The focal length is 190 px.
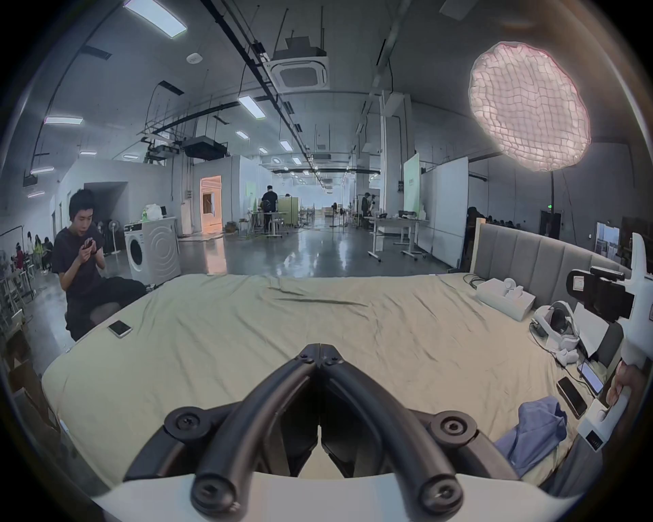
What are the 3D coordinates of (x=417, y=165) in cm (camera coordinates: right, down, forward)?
(192.2, -203.9, 345.7)

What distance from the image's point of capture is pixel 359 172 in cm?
671.8

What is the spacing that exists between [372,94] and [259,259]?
5.68 m

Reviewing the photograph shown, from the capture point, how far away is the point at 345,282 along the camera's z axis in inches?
38.99

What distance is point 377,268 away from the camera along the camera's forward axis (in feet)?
9.44

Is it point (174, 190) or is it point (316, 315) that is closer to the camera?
point (316, 315)

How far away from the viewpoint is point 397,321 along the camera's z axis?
63.4 cm

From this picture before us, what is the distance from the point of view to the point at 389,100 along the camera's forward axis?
3.21 metres

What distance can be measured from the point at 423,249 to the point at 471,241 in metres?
1.14

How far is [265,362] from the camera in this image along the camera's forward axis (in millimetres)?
437

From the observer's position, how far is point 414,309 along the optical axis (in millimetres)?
704

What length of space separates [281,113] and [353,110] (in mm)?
2854

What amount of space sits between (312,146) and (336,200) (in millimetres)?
2789

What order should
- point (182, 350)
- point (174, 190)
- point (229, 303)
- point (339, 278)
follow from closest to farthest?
1. point (182, 350)
2. point (229, 303)
3. point (339, 278)
4. point (174, 190)

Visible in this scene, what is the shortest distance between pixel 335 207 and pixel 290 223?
1720mm

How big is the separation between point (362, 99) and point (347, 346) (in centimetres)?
719.1

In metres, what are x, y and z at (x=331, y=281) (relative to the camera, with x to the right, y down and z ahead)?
(0.024, 0.103, 1.010)

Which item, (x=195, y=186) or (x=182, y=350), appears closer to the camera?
(x=182, y=350)

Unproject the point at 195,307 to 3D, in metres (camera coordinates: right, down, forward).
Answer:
(-0.547, 0.189, 0.675)

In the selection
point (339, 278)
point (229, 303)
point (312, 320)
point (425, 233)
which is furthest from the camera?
point (425, 233)

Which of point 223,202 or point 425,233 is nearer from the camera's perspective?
point 425,233

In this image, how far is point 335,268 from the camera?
2.87 meters

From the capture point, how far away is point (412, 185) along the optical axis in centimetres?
383.5
